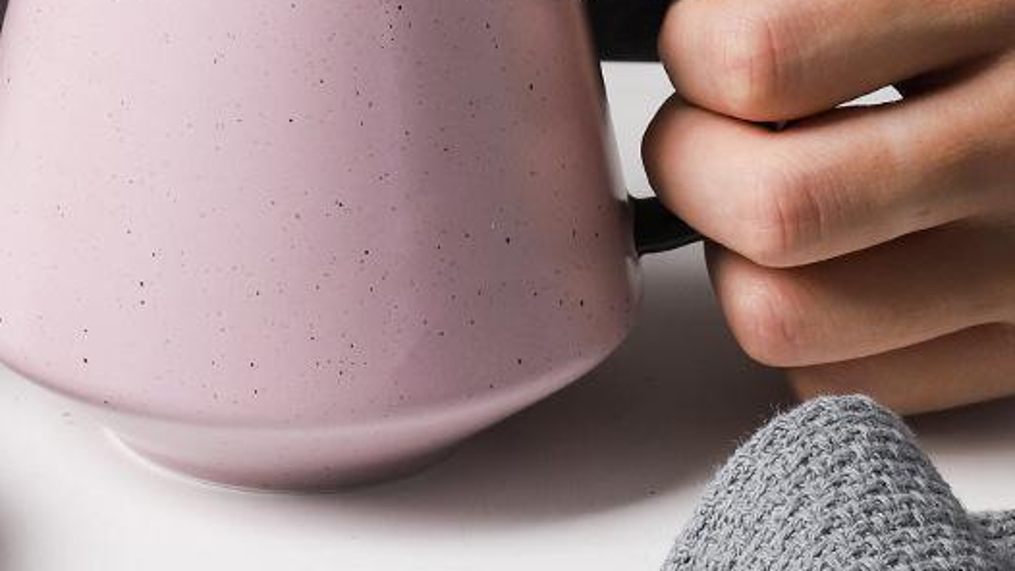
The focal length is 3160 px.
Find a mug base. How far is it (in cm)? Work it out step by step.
Position in the image: (282, 469)
Endpoints: (112, 442), (467, 438)
Size in the image = √((467 − 112)² + (442 − 438)²) = 355 px
Physical size ≈ 5.3 cm
Distance from the camera = focal length × physical size / size in the image = 3160 × 5.3 / 355 = 47.2 cm
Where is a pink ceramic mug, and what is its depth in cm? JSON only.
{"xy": [300, 151], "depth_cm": 44.6}
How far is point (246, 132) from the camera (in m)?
0.45
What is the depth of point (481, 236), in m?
0.45
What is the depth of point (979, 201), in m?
0.48
